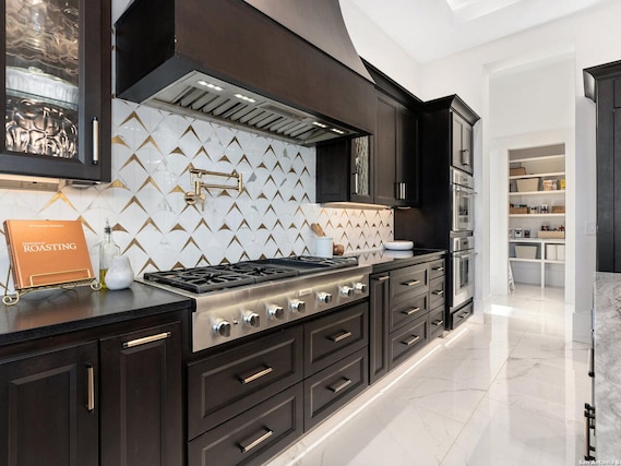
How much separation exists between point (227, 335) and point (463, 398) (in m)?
1.82

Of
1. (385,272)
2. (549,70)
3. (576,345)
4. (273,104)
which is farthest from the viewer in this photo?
(549,70)

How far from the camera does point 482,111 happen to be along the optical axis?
422cm

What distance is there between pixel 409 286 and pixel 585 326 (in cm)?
214

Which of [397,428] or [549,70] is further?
[549,70]

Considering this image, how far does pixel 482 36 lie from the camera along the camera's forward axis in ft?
13.1

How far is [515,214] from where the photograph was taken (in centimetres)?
618

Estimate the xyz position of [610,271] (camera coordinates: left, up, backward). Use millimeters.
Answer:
(-2572, -328, -2776)

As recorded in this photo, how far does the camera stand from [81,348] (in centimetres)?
107

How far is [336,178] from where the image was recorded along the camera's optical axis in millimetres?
2724

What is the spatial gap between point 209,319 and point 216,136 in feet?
4.03

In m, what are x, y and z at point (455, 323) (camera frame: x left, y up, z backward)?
(-1.58, -0.99, -3.60)

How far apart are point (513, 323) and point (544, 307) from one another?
3.68ft

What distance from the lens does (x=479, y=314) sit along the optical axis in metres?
4.09

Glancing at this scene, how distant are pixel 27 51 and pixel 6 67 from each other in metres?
0.12

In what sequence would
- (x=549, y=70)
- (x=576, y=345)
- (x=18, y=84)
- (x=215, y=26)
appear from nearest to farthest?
(x=18, y=84)
(x=215, y=26)
(x=576, y=345)
(x=549, y=70)

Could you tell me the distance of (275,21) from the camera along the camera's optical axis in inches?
68.9

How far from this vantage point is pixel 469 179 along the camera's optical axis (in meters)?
4.01

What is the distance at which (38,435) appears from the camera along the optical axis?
3.31 feet

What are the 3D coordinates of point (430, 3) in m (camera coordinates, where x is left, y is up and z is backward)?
(-1.23, 2.34, -3.38)

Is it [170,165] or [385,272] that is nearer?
[170,165]

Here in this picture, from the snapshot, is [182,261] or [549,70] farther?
[549,70]

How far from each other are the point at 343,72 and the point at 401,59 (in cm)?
253
